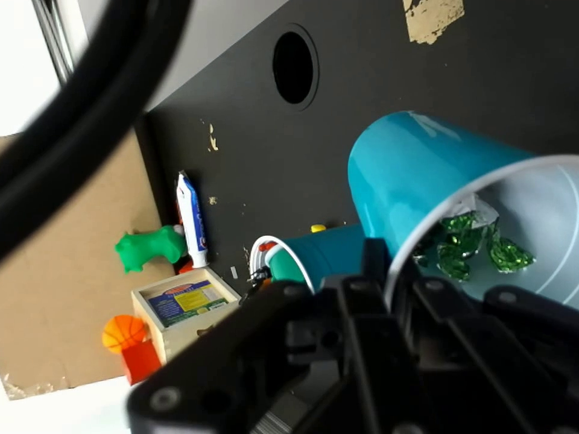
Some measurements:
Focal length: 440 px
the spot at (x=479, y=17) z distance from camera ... 29.1 centimeters
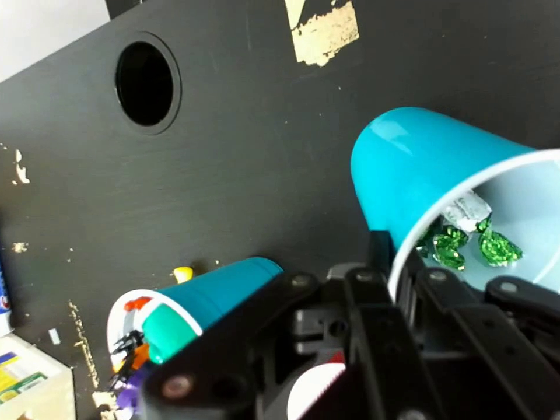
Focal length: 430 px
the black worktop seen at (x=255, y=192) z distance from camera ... 35.7 centimeters
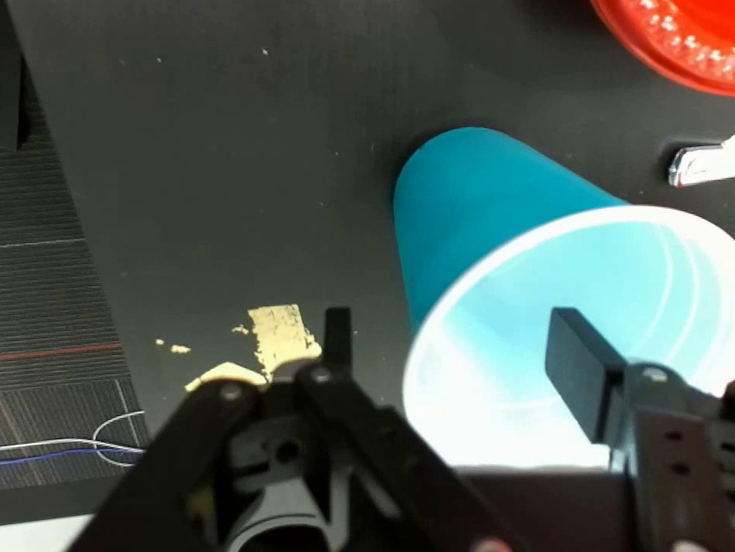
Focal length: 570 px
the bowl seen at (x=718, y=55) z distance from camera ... 19.1 centimeters
